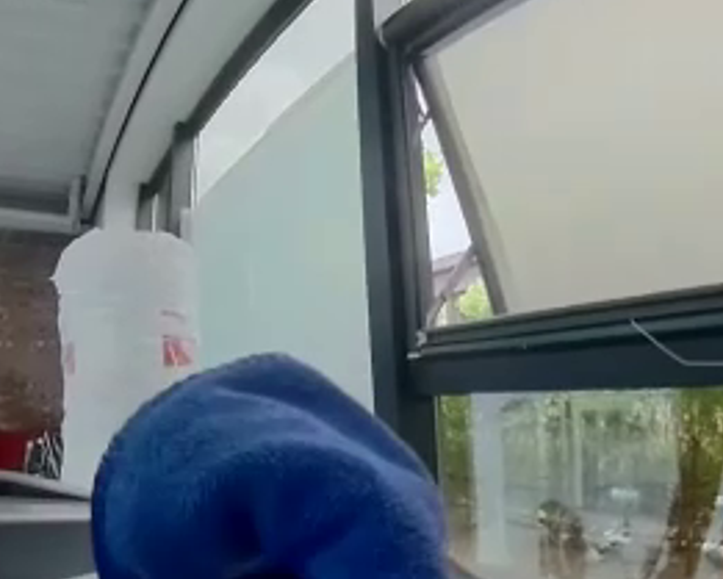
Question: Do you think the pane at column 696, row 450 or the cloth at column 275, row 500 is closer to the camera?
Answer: The cloth

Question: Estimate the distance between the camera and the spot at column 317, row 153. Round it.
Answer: Around 1.28 m

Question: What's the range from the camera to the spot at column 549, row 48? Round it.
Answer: Around 0.75 m

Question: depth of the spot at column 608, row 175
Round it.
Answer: Around 0.65 m

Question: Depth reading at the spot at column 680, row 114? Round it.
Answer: Around 0.56 m

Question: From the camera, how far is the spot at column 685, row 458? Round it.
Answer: Around 0.55 m

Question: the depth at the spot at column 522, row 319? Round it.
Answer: Around 0.67 m

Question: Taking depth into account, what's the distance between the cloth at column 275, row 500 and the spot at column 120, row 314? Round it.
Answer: Around 0.75 m

